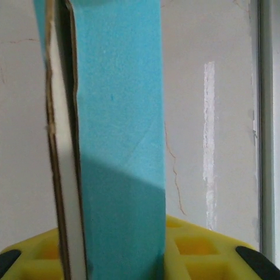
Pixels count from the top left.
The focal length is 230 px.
A straight line from the box at (121, 146) to the point at (242, 50) would be 19.4 cm long.
Relative to the camera, the box at (121, 146) sits at a depth of 5.7 cm.
The point at (220, 228) sits 19.9 cm from the camera.
The scene depth at the point at (245, 169) is 20.3 cm.
The point at (161, 151) appears at a camera distance of 6.2 cm.
The range from the camera to the point at (219, 11) is 20.6 cm.
From the viewpoint of this photo, the point at (55, 34) is 4.8 cm away.
Seen from the camera, the point at (253, 175) lies at a depth of 20.3 cm.
